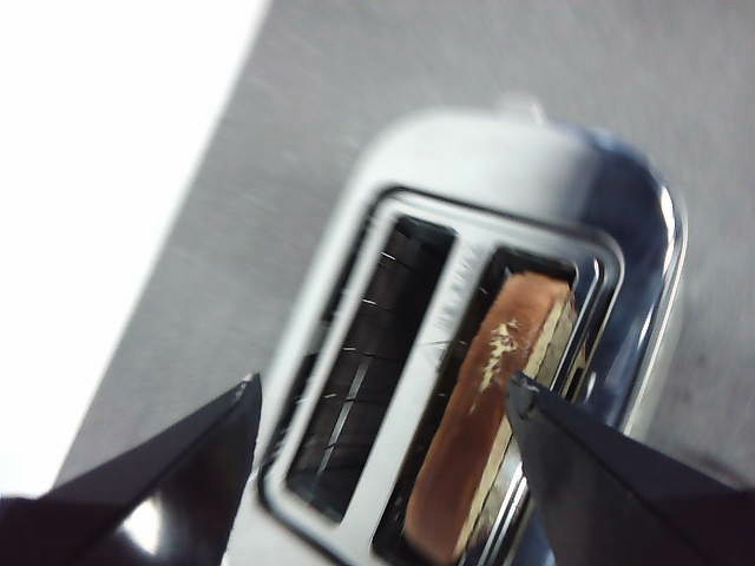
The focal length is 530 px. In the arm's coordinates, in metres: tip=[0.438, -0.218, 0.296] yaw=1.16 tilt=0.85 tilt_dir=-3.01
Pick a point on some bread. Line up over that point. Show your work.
Bread: at (490, 402)
Going straight down, the gripper lands at: (463, 410)
Offset right in the image ≈ 0.009 m
Offset up in the image ≈ 0.003 m
Image right, in the arm's axes = (cos(yaw), sin(yaw)) = (cos(1.16), sin(1.16)) = (0.399, 0.917)
Image up, in the arm's axes = (-sin(yaw), cos(yaw)) = (-0.917, 0.399)
Move = offset right × image right + offset up × image up = 0.009 × (0.399, 0.917) + 0.003 × (-0.917, 0.399) = (0.001, 0.009) m
New position = tip + move = (0.438, -0.218) + (0.001, 0.009) = (0.439, -0.209) m
Distance to move = √(0.001² + 0.009²) = 0.009 m
Lined up before moving (within 0.02 m)? 0.009 < 0.02, so yes
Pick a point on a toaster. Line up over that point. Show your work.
Toaster: at (496, 155)
Going straight down, the gripper lands at: (463, 410)
Offset right in the image ≈ 0.005 m
Offset up in the image ≈ 0.117 m
Image right, in the arm's axes = (cos(yaw), sin(yaw)) = (cos(1.16), sin(1.16)) = (0.399, 0.917)
Image up, in the arm's axes = (-sin(yaw), cos(yaw)) = (-0.917, 0.399)
Move = offset right × image right + offset up × image up = 0.005 × (0.399, 0.917) + 0.117 × (-0.917, 0.399) = (-0.105, 0.051) m
New position = tip + move = (0.438, -0.218) + (-0.105, 0.051) = (0.333, -0.167) m
Distance to move = √((-0.105)² + 0.051²) = 0.117 m
Lined up before moving (within 0.02 m)? 0.117 ≥ 0.02, so no
